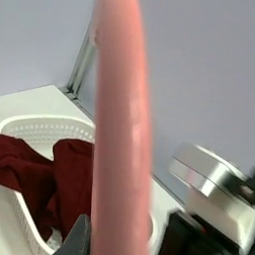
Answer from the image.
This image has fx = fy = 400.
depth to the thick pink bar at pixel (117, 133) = 57 millimetres
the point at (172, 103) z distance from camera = 976 millimetres
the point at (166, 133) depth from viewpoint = 1006 millimetres
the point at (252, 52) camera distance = 832 millimetres
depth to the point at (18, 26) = 873 millimetres
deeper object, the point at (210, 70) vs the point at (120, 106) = The point at (210, 70)
